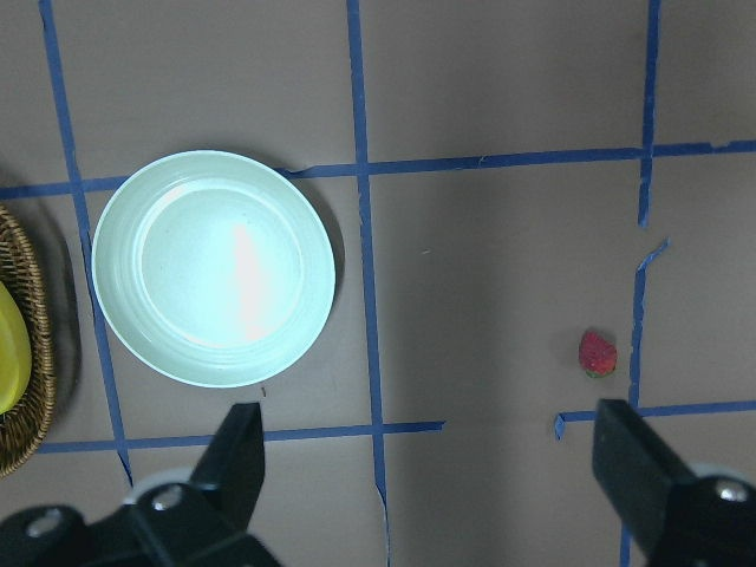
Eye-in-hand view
the pale mint-green plate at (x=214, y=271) offset from gripper (L/R) (inches; positive means right): -6.5
the pale mint-green plate offset from the jaw tips along pointing direction (inches): 12.3
